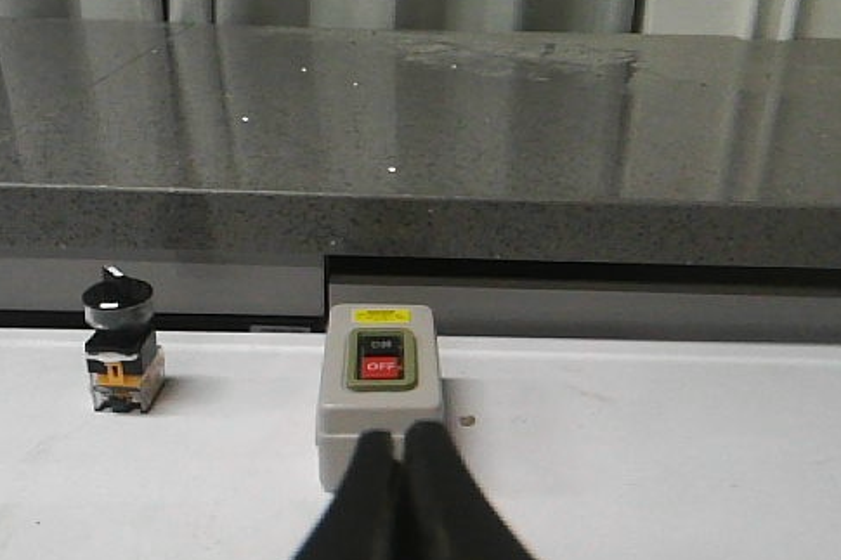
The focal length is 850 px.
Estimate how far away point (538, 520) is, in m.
0.387
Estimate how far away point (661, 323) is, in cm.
54.0
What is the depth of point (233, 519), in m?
0.383
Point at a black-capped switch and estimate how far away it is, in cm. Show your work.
Position in the image: (125, 358)
Edges: (120, 269), (126, 411)
Size in the image = sqrt((126 - 120)^2 + (411 - 269)^2) = 142 px
Physical size ≈ 7.5 cm
Depth = focal length * physical size / size in the image = 850 * 7.5 / 142 = 44.9 cm
